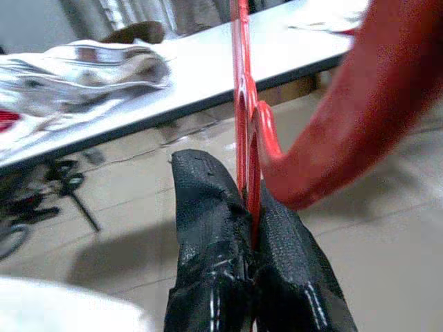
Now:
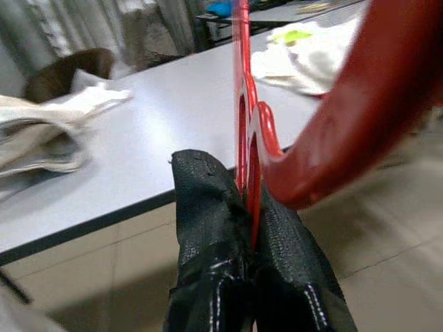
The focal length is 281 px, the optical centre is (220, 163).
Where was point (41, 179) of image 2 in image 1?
[141, 93]
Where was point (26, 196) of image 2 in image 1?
[133, 103]
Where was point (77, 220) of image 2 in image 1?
[175, 108]
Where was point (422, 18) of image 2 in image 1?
on the gripper
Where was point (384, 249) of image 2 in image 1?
[411, 200]
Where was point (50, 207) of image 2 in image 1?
[153, 106]
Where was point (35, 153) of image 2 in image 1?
[137, 75]
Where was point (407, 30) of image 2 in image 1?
on the gripper
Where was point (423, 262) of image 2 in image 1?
out of view
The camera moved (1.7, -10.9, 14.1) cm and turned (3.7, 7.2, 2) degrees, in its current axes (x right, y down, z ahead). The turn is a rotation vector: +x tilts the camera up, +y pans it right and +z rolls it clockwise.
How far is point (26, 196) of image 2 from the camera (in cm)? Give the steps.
In image 1: (133, 103)
Lens distortion: small
With the camera's turn undone = (133, 103) rotated by (-3.7, -7.2, -2) degrees = (92, 123)
Parallax in y = 123 - 196 = -73 px
Pixels from centre = 123 - 163 = -40 px
Depth = (focal length * move down - pixels from centre * move ahead) / parallax = (281 * (-10.9) - (-40) * 14.1) / (-73) = (-3062.9 - (-564)) / (-73) = -2498.9 / (-73) = 34.2 cm
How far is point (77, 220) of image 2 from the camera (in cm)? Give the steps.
In image 1: (175, 108)
Lens distortion: small
With the camera's turn undone = (175, 108) rotated by (-3.7, -7.2, -2) degrees = (137, 128)
Parallax in y = 128 - 220 = -92 px
Pixels from centre = 128 - 163 = -35 px
Depth = (focal length * move down - pixels from centre * move ahead) / parallax = (281 * (-10.9) - (-35) * 14.1) / (-92) = (-3062.9 - (-493.5)) / (-92) = -2569.4 / (-92) = 27.9 cm
